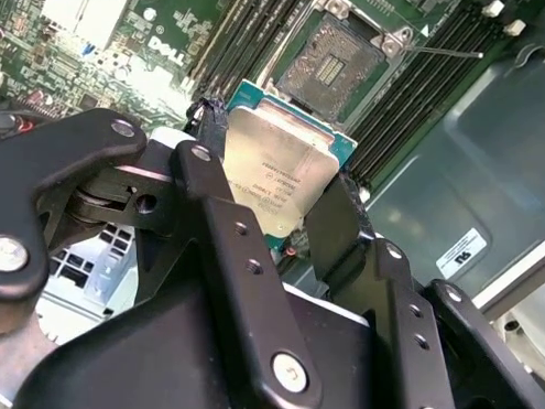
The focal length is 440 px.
- distance from camera to the cpu at pixel <284, 158>: 15 centimeters.
- distance from camera to the open black socket at pixel <335, 62>: 30 centimeters.
- distance from camera to the surface at <382, 81>: 31 centimeters.
- distance from camera to the surface at <131, 27>: 28 centimeters.
- distance from camera to the surface at <516, 401>: 9 centimeters.
- distance from camera to the surface at <347, 104>: 32 centimeters.
- true distance the open black socket at pixel <335, 62> to the cpu at pixel <284, 158>: 18 centimeters.
- dist the surface at <516, 401> to the surface at <131, 27>: 28 centimeters.
